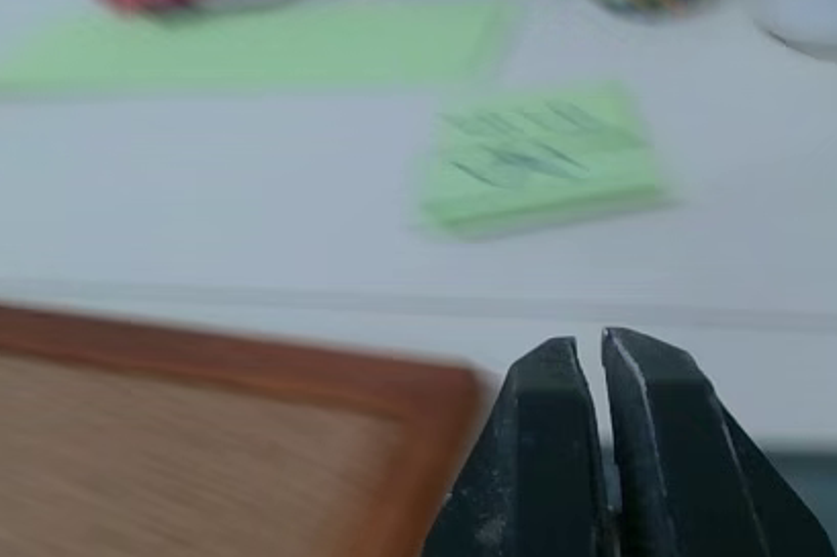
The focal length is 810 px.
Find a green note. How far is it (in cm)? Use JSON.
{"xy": [520, 158], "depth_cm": 31.1}
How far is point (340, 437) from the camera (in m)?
0.20
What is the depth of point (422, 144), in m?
0.33
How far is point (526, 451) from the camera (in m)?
0.07
